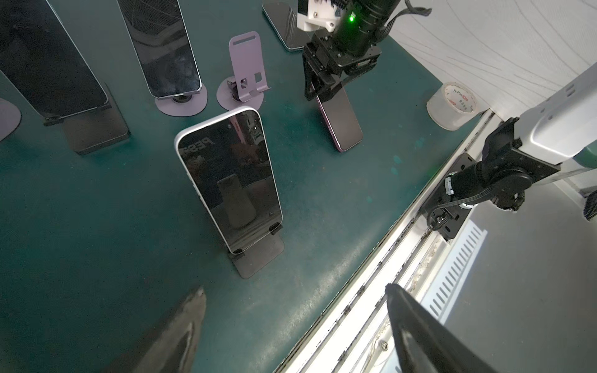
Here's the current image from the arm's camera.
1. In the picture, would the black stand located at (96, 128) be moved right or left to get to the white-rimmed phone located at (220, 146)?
Right
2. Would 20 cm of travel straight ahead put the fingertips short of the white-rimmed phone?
No
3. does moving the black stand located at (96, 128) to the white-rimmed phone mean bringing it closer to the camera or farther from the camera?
Closer
